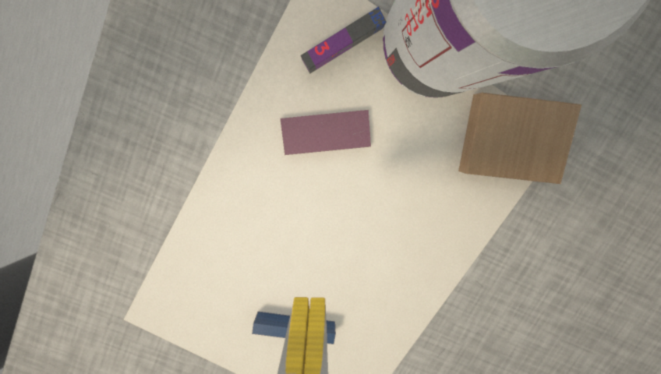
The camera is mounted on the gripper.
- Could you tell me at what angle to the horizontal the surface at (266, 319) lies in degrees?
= 90
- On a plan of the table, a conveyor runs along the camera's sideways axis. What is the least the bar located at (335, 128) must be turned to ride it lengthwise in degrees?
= 6
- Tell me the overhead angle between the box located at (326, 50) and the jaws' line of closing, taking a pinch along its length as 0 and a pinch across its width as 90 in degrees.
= 31
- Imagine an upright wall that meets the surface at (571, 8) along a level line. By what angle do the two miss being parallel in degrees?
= 90
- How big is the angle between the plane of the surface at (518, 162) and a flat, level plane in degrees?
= 0
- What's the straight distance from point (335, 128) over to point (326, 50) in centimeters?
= 5.0
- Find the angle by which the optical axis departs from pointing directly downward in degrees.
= 11
